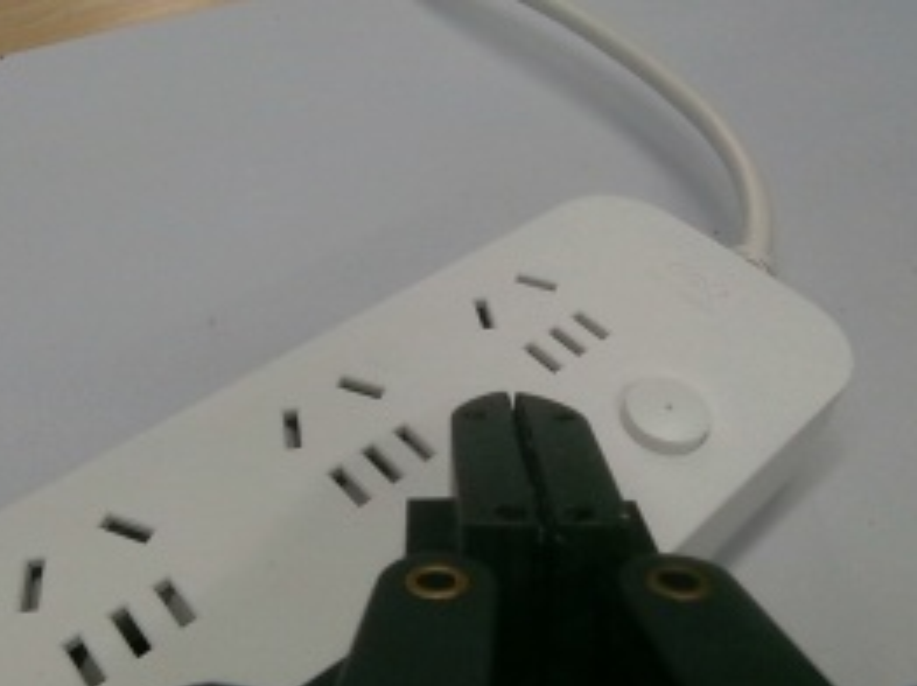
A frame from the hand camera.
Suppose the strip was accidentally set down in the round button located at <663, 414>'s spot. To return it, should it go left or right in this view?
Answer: left
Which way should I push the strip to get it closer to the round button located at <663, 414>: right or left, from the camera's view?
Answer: right
